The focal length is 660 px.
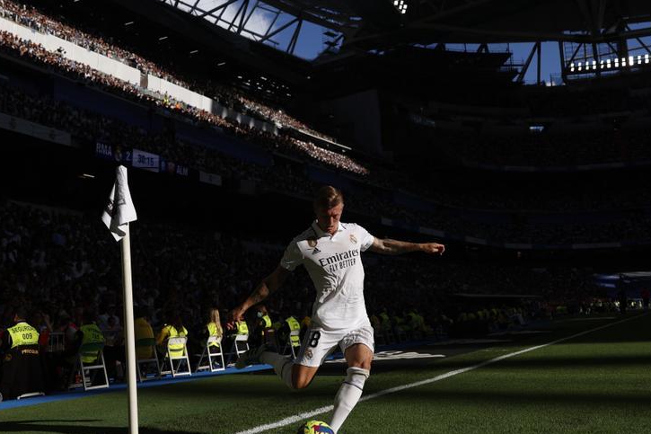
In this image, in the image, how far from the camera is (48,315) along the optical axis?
1381 cm

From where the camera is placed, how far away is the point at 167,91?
120 ft

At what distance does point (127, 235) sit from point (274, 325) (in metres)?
15.0

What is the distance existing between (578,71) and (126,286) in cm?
6470

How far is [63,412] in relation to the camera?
8005mm

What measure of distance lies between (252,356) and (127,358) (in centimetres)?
132

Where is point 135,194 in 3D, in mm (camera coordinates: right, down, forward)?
(-7689, -927, 26701)

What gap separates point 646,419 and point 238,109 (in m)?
37.4

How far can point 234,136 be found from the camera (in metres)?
37.5

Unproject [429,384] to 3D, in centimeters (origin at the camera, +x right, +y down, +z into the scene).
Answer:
(149, 238, 965)

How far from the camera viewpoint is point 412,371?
11880mm

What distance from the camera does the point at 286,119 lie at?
46546mm

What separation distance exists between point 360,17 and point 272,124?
9.45 metres

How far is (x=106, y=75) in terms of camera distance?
31.9 metres

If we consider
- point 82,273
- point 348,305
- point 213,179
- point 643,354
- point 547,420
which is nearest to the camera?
point 348,305

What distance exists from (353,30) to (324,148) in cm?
858

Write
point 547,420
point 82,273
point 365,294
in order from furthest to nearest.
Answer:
1. point 365,294
2. point 82,273
3. point 547,420

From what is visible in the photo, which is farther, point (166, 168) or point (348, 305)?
point (166, 168)

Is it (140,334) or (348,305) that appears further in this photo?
(140,334)

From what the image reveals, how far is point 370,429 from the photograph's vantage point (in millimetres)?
5907

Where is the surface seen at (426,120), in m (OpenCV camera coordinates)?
(8.87, -8.51, 57.88)

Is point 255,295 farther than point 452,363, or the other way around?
point 452,363

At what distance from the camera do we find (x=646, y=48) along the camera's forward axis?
197 ft
